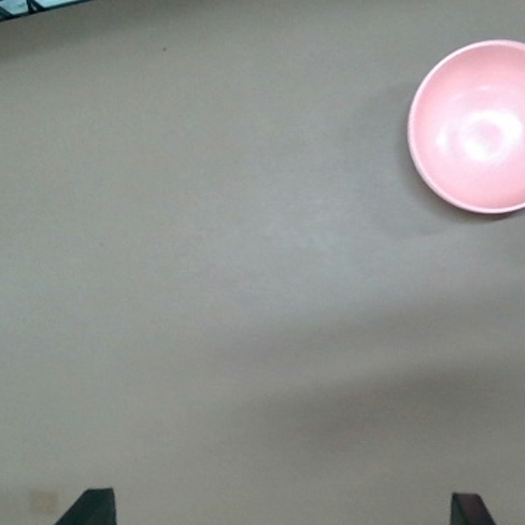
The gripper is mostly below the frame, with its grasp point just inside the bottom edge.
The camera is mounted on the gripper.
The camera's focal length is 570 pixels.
Along the gripper's own axes, the pink bowl at pixel (496, 118) is offset from the fingertips by 162 mm right, 176 mm up and 350 mm forward.
